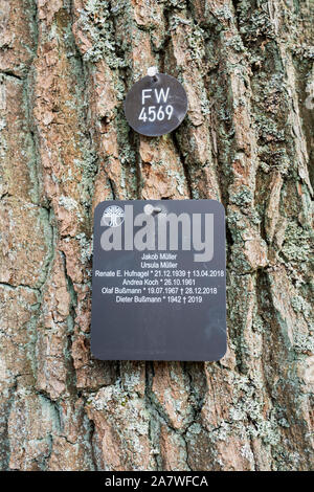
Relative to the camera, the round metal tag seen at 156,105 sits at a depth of 0.377 m.
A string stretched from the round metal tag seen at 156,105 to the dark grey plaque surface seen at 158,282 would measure 0.134 m.
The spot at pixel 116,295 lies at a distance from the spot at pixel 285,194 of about 0.154 m.
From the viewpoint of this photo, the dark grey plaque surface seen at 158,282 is 0.361 m away.
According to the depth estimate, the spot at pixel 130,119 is 0.377 m from the camera.
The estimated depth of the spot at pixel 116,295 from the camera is 0.362 m.
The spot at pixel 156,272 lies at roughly 0.362 m from the camera.
